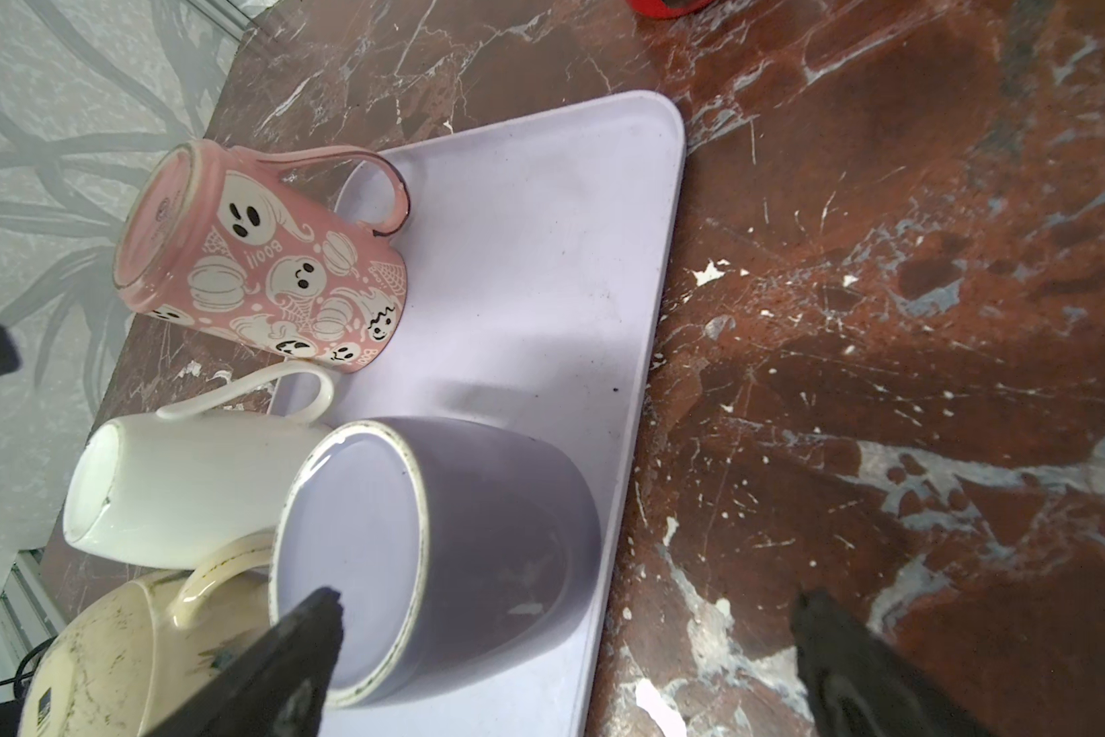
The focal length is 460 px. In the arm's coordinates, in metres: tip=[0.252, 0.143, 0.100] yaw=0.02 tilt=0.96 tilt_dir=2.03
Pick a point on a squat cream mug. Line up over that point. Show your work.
Squat cream mug: pixel (93, 670)
Where the gripper would land: (685, 576)
Offset right in the picture ≈ -0.237 m
Offset up in the picture ≈ -0.035 m
Picture right, in the arm's axes = (cos(yaw), sin(yaw)) = (cos(0.02), sin(0.02)) = (1.000, 0.020)
Picture up, in the arm's axes = (-sin(yaw), cos(yaw)) = (-0.020, 1.000)
Move = offset right × picture right + offset up × picture up = -0.237 × (1.000, 0.020) + (-0.035) × (-0.020, 1.000) = (-0.236, -0.040) m
New position = tip + move = (0.252, 0.143) + (-0.236, -0.040) = (0.016, 0.103) m
Length of the move = √((-0.236)² + (-0.040)²) = 0.239 m
Already lined up (within 0.02 m)? 0.239 ≥ 0.02, so no
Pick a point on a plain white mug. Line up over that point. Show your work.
Plain white mug: pixel (192, 496)
Where the gripper would land: (685, 576)
Offset right in the picture ≈ -0.208 m
Offset up in the picture ≈ 0.031 m
Picture right, in the arm's axes = (cos(yaw), sin(yaw)) = (cos(0.02), sin(0.02)) = (1.000, 0.020)
Picture up, in the arm's axes = (-sin(yaw), cos(yaw)) = (-0.020, 1.000)
Move = offset right × picture right + offset up × picture up = -0.208 × (1.000, 0.020) + 0.031 × (-0.020, 1.000) = (-0.209, 0.027) m
New position = tip + move = (0.252, 0.143) + (-0.209, 0.027) = (0.043, 0.170) m
Length of the move = √((-0.209)² + 0.027²) = 0.211 m
Already lined up (within 0.02 m)? 0.211 ≥ 0.02, so no
